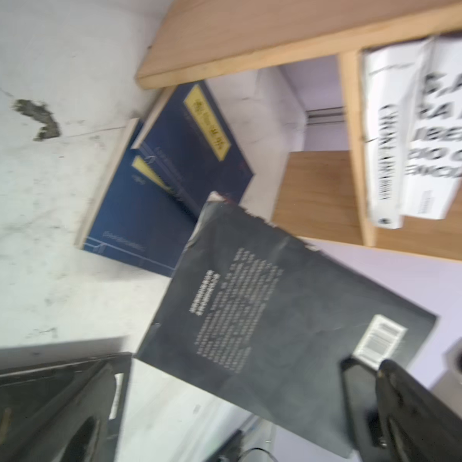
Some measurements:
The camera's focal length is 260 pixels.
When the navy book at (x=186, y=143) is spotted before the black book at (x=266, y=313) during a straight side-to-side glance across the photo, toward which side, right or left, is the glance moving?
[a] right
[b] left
[a]
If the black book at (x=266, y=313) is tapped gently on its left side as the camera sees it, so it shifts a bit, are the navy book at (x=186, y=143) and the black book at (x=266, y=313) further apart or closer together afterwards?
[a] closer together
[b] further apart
[b]
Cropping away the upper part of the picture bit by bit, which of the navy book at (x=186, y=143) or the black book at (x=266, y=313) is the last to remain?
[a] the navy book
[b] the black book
[b]
